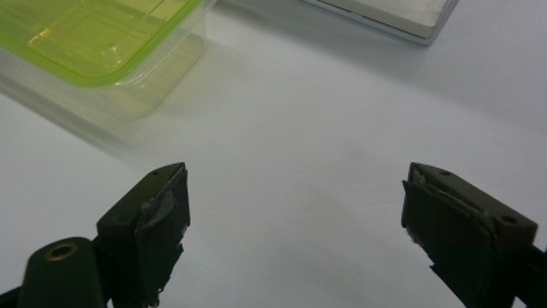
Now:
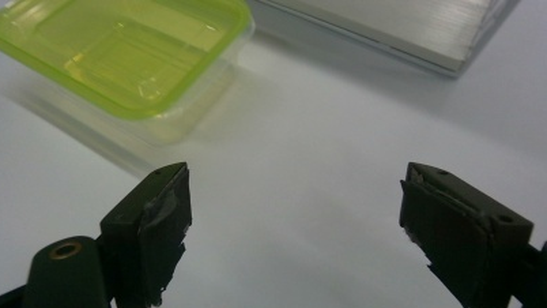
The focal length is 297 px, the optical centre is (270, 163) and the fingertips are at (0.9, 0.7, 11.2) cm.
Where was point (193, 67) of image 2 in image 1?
[153, 35]
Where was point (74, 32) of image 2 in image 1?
[37, 5]
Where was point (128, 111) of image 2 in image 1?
[87, 79]
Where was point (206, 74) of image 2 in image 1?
[165, 42]
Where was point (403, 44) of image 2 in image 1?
[374, 12]
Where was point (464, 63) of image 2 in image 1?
[434, 29]
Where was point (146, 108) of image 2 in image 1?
[105, 76]
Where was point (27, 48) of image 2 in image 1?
out of view
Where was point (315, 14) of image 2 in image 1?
out of view
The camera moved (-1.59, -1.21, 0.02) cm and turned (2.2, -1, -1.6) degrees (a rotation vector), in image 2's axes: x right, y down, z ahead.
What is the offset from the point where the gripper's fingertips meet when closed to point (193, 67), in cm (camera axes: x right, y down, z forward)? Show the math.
In image 1: (153, 35)
Lens distortion: small
With the camera's turn undone = (153, 35) rotated by (-2.2, 1, 1.6) degrees = (164, 46)
Disparity in x = 164 - 193 = -29 px
Pixels from centre = 164 - 270 = -106 px
Depth = (focal length · move right - pixels from centre · move ahead) / disparity = (297 · (-1.59) - (-106) · 0.02) / (-29) = (-472.23 - (-2.12)) / (-29) = -470.11 / (-29) = 16.2 cm
Right of the camera = (x - centre x) · depth / focal length = (193 - 270) · 16.2 / 297 = -4.2 cm
Down from the camera = (y - centre y) · depth / focal length = (67 - 163) · 16.2 / 297 = -5.2 cm
From the fingertips = (right, down, depth) - fingertips = (-4.2, -5.2, 16.2) - (0.9, 0.7, 11.2) = (-5.1, -5.9, 5.0) cm
Between the fingers? no
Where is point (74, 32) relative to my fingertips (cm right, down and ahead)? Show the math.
In image 1: (37, 5)
Lens distortion: small
With the camera's turn undone = (37, 5) rotated by (-2.2, 1, 1.6) degrees = (54, 15)
Disparity in x = 54 - 74 = -20 px
Pixels from centre = 54 - 270 = -216 px
Depth = (focal length · move right - pixels from centre · move ahead) / disparity = (297 · (-1.59) - (-216) · 0.02) / (-20) = (-472.23 - (-4.32)) / (-20) = -467.91 / (-20) = 23.4 cm
Right of the camera ≈ -15.6 cm
Down from the camera ≈ -10.4 cm
From the fingertips = (right, down, depth) - fingertips = (-15.6, -10.4, 23.4) - (0.9, 0.7, 11.2) = (-16.5, -11.1, 12.2) cm
Between the fingers? no
